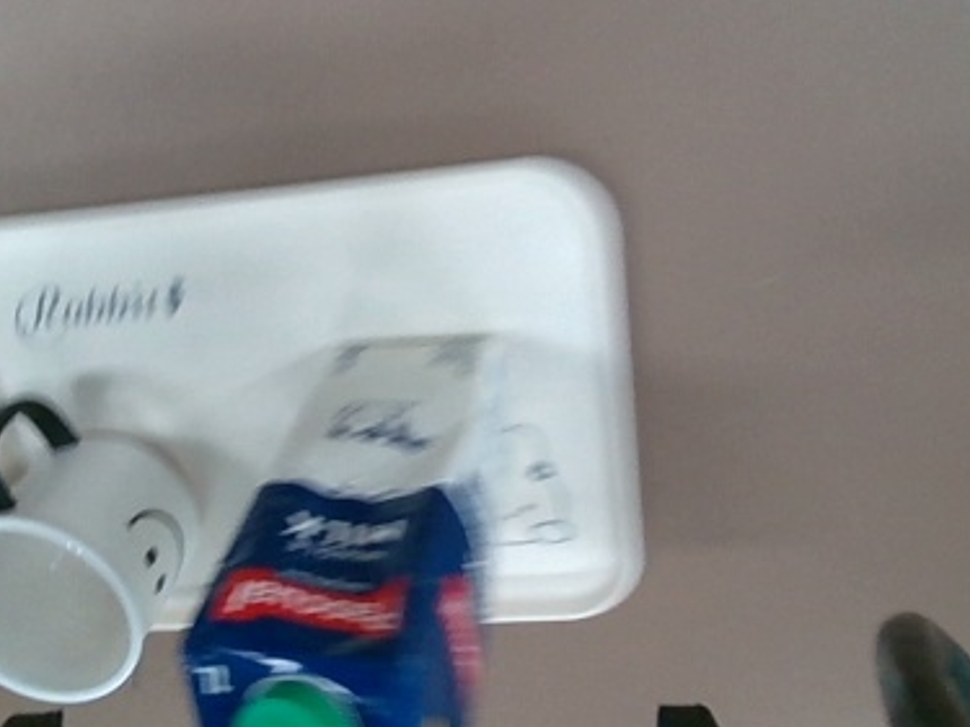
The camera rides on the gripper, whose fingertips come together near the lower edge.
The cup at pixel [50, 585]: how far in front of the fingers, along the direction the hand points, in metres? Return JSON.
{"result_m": 0.309}
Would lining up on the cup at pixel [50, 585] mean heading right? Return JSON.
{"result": false}
